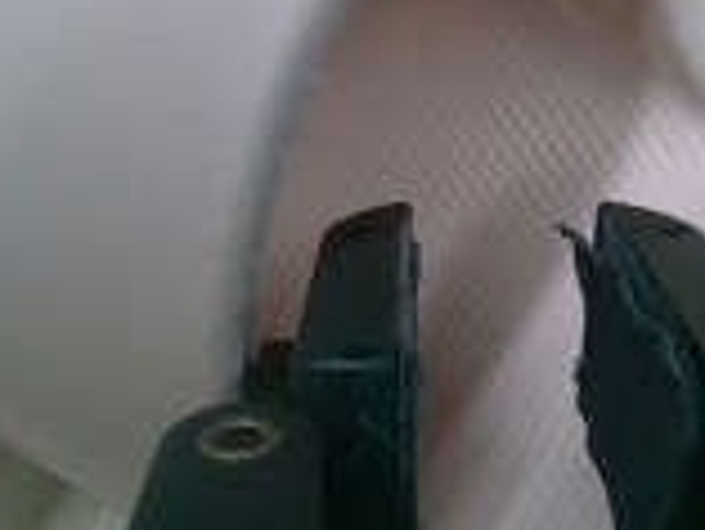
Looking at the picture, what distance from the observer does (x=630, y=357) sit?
92 millimetres

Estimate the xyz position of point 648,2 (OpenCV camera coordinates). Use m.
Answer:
(0.049, -0.043, 0.159)

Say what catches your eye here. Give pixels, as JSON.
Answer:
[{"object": "strap", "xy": [42, 114]}]

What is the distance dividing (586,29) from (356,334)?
94mm

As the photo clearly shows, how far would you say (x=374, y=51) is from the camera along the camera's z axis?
15.9 centimetres

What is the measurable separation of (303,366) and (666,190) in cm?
9.3

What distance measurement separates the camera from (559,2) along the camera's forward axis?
0.521 feet

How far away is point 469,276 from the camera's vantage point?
0.489 feet

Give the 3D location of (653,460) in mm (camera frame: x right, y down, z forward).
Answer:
(27, 18, 85)

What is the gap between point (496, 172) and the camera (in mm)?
152

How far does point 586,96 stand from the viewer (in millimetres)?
156

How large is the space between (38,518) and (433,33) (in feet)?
0.318

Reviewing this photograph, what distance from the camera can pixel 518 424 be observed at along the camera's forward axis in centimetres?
14.5

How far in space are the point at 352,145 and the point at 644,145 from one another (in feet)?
0.154

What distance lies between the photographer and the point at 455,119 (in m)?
0.154
